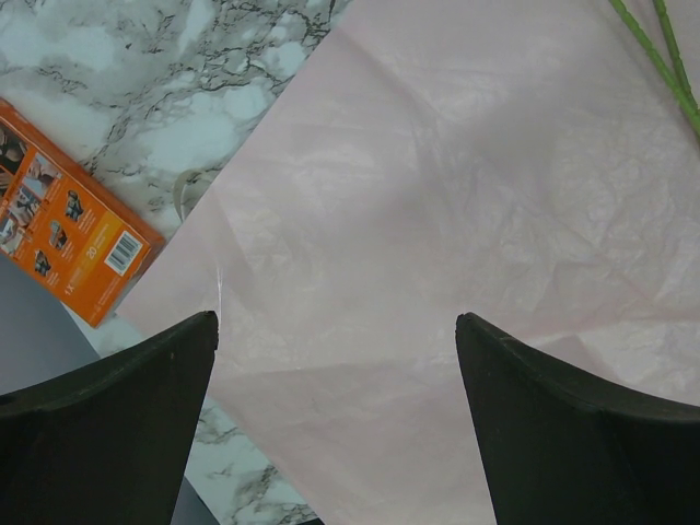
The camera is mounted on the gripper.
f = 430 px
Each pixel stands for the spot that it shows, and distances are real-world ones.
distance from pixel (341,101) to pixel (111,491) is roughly 27.1 cm
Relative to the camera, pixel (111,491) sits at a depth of 8.5 cm.
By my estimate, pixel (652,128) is 27.3 cm from the camera.
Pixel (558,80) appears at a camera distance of 27.4 cm.
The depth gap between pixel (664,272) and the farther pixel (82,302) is 5.7 cm.
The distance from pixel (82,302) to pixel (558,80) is 39.6 cm.
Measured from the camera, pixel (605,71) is 26.8 cm away.
